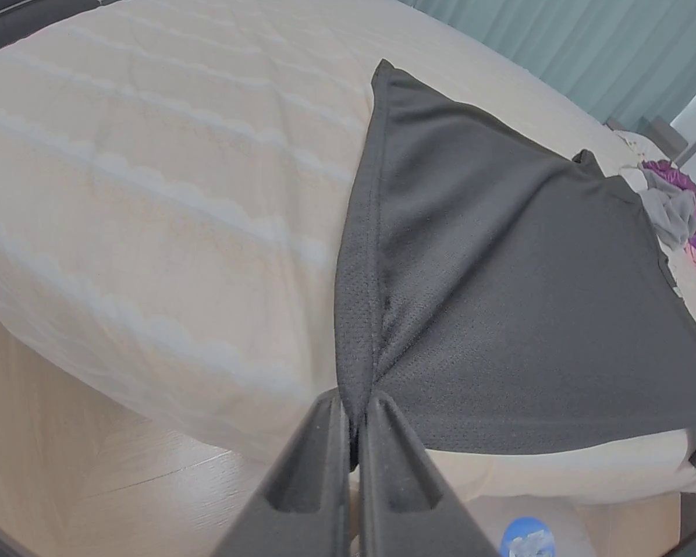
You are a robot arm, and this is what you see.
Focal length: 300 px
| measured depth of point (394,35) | 49.5 cm. |
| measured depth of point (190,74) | 22.4 cm. |
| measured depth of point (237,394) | 14.5 cm. |
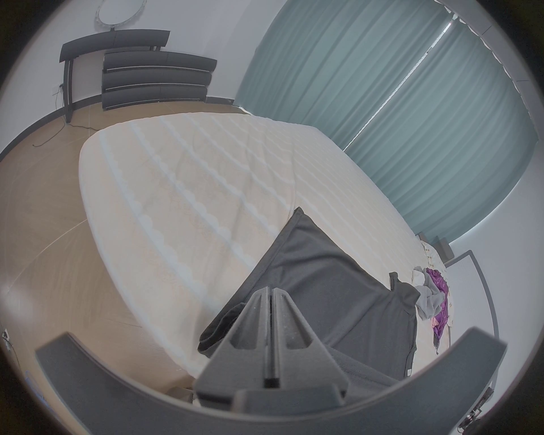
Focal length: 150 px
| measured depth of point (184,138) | 28.3 cm. |
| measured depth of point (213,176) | 26.5 cm. |
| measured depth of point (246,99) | 166.1 cm. |
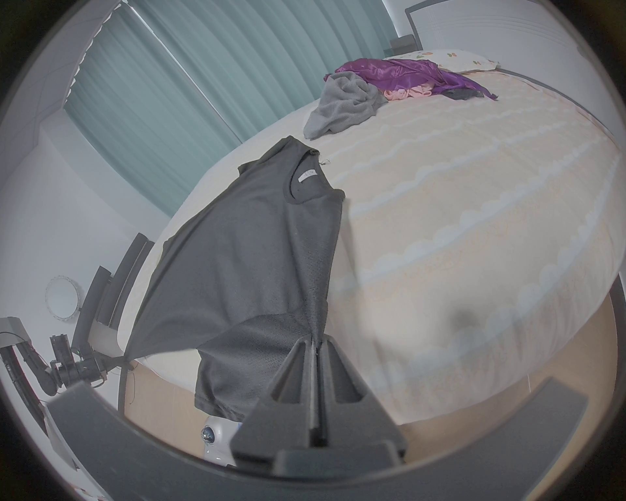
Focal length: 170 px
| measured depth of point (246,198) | 31.2 cm. |
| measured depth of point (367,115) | 30.8 cm. |
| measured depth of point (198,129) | 120.6 cm. |
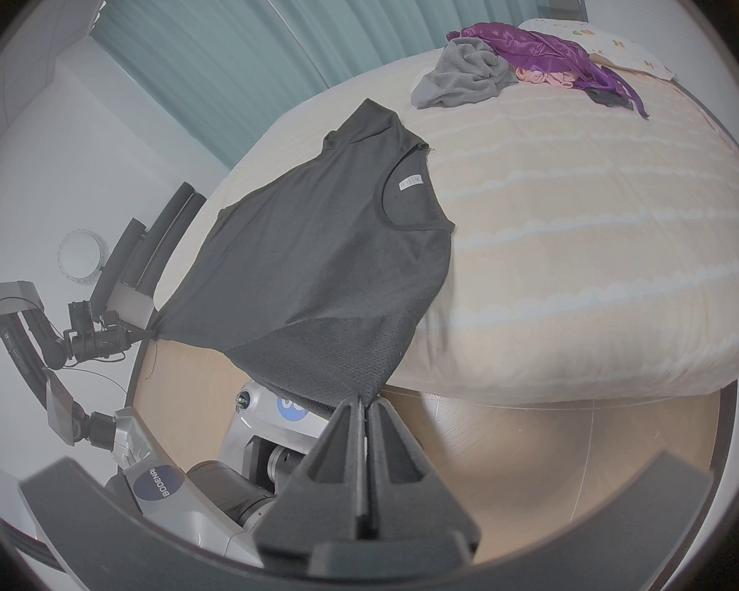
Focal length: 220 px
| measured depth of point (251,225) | 39.7 cm. |
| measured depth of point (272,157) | 61.5 cm. |
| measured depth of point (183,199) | 164.7 cm. |
